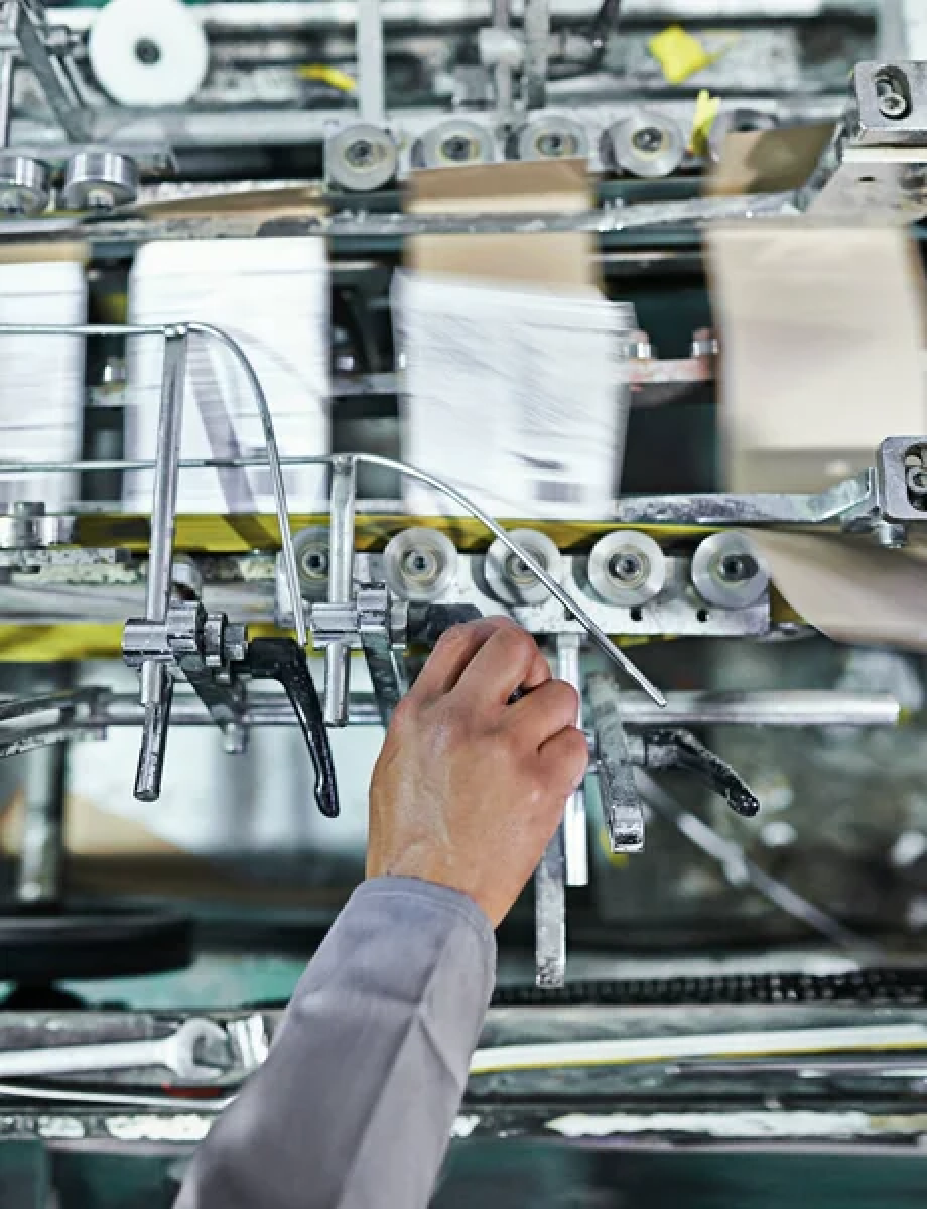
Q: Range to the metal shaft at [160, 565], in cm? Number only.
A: 71.3
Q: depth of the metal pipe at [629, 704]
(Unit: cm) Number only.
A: 81.0
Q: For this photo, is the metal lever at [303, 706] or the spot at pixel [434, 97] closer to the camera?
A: metal lever at [303, 706]
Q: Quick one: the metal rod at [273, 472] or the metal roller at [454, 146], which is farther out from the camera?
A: metal roller
